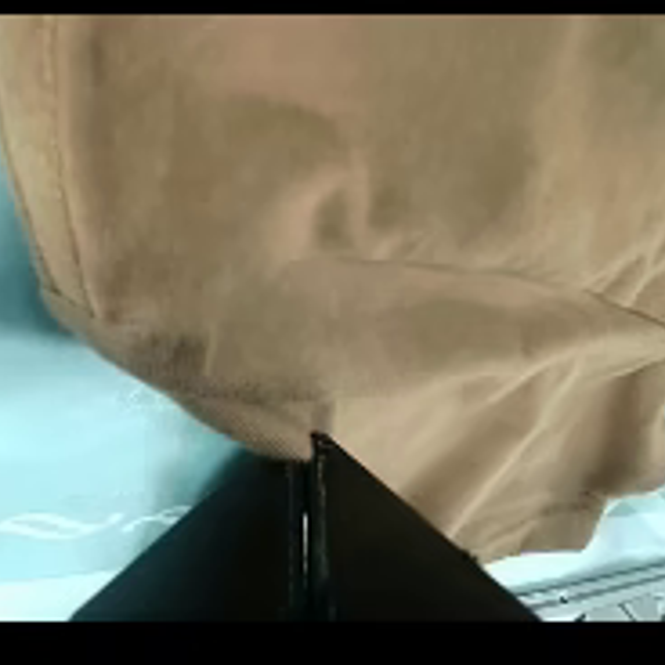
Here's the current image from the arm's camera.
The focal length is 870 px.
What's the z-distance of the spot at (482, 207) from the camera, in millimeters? 153 millimeters
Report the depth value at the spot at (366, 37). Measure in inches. 4.8 inches
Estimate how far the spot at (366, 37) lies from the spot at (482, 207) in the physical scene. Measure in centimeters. 4.2 centimeters
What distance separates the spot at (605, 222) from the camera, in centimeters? 18.0 centimeters
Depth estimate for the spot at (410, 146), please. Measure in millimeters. 139 millimeters
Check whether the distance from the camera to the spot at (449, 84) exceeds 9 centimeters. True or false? True
